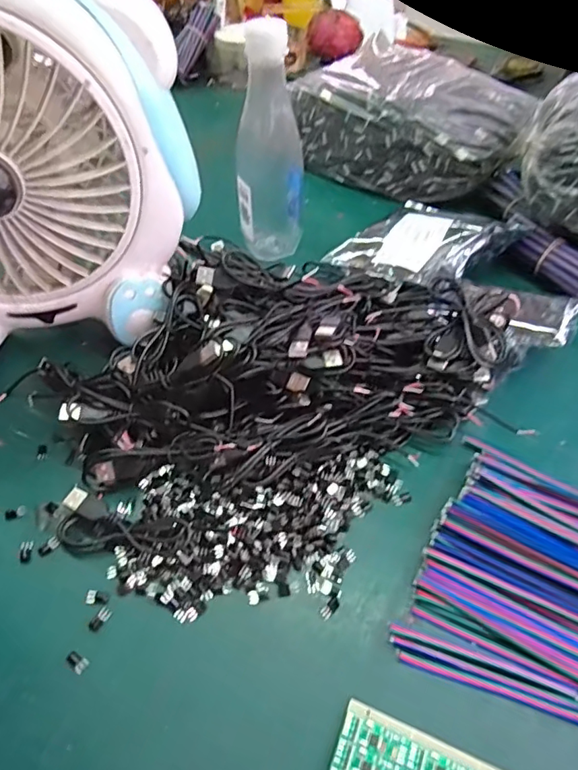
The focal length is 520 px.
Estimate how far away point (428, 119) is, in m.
0.562
